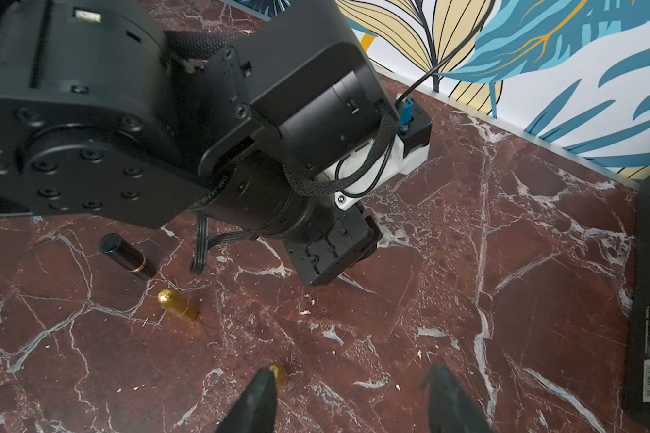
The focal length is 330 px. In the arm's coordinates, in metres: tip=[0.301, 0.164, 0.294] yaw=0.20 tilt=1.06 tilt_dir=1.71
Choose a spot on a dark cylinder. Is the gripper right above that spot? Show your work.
Dark cylinder: at (117, 248)
Going straight down, the gripper lands at: (319, 419)
Gap right in the picture ≈ -0.203 m
Gap up in the picture ≈ 0.124 m
Picture right, in the arm's axes = (cos(yaw), sin(yaw)) = (cos(0.20), sin(0.20)) = (0.980, 0.199)
Picture up, in the arm's axes = (-sin(yaw), cos(yaw)) = (-0.199, 0.980)
Move = gap right × picture right + gap up × picture up = -0.203 × (0.980, 0.199) + 0.124 × (-0.199, 0.980) = (-0.224, 0.081) m
Goal = tip + move = (0.301, 0.164) + (-0.224, 0.081) = (0.077, 0.245) m
Length of the move = √((-0.224)² + 0.081²) = 0.238 m
Lined up (within 0.02 m)? 0.238 ≥ 0.02, so no
